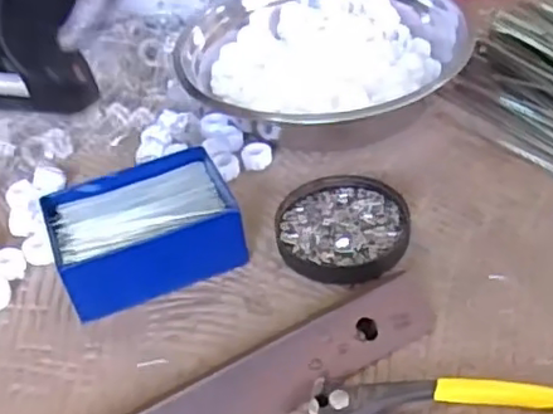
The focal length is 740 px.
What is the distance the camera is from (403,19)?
62.3cm

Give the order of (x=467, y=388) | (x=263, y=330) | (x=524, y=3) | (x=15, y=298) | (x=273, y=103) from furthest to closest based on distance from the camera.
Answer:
(x=524, y=3), (x=273, y=103), (x=15, y=298), (x=263, y=330), (x=467, y=388)

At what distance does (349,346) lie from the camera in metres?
0.397

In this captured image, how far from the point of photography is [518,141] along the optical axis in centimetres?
53.7

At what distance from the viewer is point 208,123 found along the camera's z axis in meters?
0.578

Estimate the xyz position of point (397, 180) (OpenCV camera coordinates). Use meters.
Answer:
(0.086, -0.019, 0.518)

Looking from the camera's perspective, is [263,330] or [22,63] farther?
[22,63]

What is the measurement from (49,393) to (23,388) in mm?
18

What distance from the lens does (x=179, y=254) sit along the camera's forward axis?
45.2 centimetres

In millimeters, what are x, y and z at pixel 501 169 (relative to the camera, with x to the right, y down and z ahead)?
(160, -27, 515)

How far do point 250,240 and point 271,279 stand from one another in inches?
1.55

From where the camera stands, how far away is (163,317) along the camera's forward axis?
44.7 cm

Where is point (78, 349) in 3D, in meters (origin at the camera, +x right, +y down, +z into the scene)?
(-0.116, 0.084, 0.440)

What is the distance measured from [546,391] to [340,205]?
0.185m

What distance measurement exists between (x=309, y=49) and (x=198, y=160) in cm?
16.6

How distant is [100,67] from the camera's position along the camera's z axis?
2.068 feet

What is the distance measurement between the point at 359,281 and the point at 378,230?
44 mm

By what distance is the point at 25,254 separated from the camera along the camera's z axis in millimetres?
492

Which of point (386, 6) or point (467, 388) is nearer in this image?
point (467, 388)

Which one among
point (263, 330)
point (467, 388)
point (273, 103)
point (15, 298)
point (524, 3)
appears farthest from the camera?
point (524, 3)

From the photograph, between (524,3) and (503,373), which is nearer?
(503,373)

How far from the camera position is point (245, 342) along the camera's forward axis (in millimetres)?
425

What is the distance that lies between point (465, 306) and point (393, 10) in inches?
12.07
